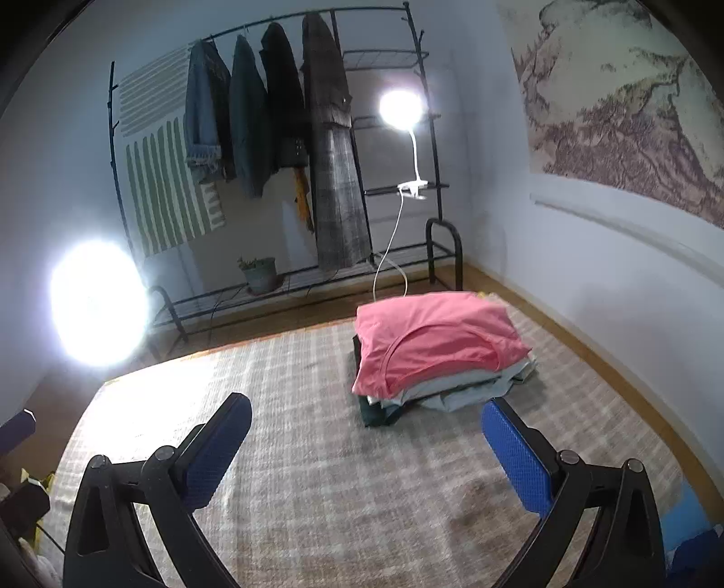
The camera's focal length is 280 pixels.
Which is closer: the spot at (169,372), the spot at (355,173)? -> the spot at (169,372)
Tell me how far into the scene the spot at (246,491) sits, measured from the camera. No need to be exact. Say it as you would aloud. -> twenty-eight centimetres
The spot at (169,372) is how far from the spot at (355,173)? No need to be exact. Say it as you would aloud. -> eighty-seven centimetres
